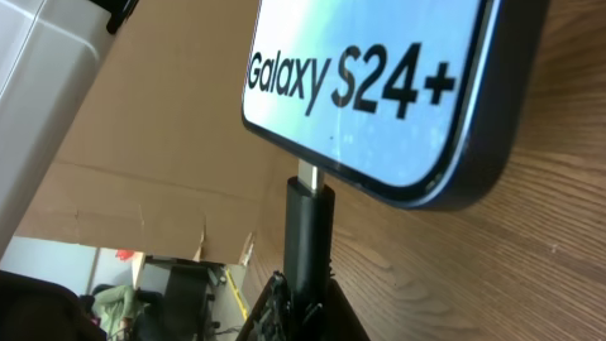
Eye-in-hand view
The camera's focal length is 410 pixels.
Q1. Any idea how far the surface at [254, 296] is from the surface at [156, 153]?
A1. 34.9 centimetres.

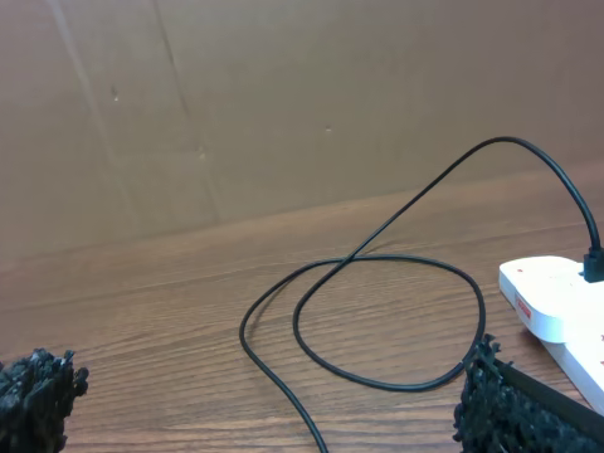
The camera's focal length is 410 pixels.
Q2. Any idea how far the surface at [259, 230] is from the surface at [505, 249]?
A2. 31.8 centimetres.

